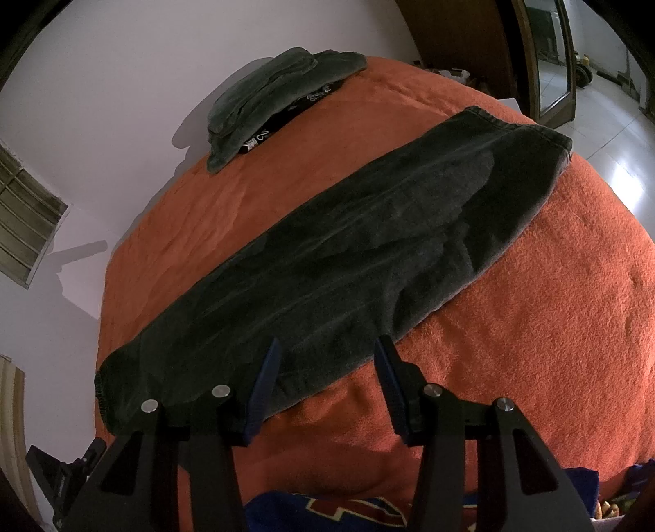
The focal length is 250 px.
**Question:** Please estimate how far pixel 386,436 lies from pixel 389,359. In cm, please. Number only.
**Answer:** 15.3

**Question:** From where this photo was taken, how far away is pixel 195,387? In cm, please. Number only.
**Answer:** 29.7

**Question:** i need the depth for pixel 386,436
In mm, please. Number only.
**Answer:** 196

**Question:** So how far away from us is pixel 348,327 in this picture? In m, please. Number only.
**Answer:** 0.241

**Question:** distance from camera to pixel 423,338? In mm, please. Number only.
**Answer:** 224

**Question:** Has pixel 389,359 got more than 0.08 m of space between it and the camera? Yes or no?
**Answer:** yes

